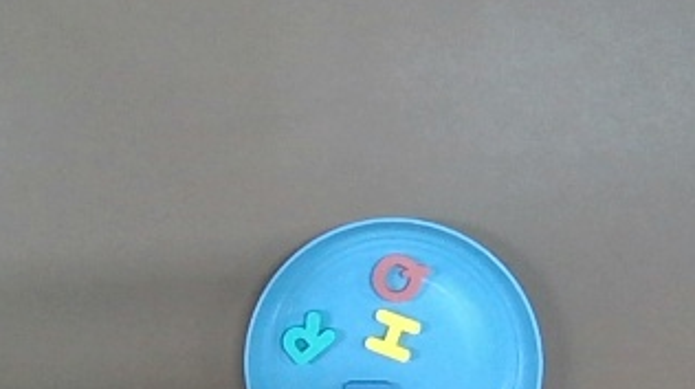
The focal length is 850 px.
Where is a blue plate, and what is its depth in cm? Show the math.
Location: (396, 361)
Edges: (245, 362), (542, 362)
Size in the image = 542 - 245 = 297 px
Physical size ≈ 19.8 cm
Distance from the camera = focal length * physical size / size in the image = 850 * 19.8 / 297 = 56.7 cm
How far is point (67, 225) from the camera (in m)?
0.578
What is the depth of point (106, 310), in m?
0.585
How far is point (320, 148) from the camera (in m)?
0.570
